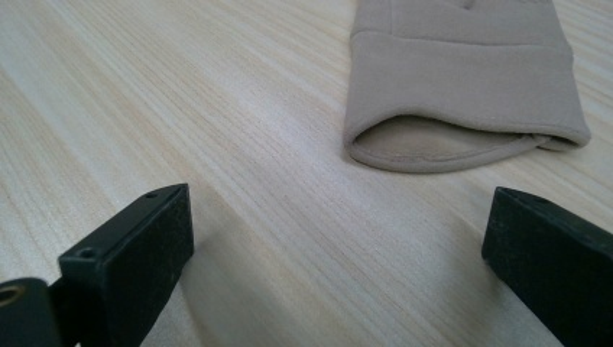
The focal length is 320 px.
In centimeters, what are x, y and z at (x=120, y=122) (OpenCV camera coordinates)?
(-7.3, -2.0, 12.3)

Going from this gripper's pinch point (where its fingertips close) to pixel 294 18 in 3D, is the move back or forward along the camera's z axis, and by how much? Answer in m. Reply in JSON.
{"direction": "forward", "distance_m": 0.037}

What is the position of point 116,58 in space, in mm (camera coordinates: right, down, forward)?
(-84, -51, 139)

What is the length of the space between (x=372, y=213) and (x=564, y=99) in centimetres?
8.6

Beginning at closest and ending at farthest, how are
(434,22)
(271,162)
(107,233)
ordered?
(107,233) < (271,162) < (434,22)

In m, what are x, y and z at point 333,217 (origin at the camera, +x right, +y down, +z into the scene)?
(0.009, 0.015, 0.104)

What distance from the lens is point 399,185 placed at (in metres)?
0.110

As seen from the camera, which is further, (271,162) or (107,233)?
(271,162)

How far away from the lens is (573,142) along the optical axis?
11.4 centimetres

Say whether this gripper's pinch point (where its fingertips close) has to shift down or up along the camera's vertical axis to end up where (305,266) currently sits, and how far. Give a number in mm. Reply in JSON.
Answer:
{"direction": "down", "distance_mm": 22}

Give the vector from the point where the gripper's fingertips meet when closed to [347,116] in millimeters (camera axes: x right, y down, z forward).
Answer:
(7, -28, 5)

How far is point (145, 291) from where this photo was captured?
6.4cm

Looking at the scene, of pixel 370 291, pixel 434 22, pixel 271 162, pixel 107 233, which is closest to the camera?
pixel 107 233

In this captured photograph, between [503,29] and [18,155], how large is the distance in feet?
0.645

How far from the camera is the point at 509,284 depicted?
73 mm

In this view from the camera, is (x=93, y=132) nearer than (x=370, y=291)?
No

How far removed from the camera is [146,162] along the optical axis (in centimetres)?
11.4

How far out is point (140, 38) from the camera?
0.144m

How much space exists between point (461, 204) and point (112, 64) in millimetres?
153

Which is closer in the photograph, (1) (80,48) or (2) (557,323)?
(2) (557,323)

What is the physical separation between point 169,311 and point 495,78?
13.0 centimetres

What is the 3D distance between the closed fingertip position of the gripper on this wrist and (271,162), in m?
0.024

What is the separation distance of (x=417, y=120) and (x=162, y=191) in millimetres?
87

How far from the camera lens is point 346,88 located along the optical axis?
0.129 m

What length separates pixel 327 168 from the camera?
4.42 inches

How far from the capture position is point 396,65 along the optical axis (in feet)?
0.415
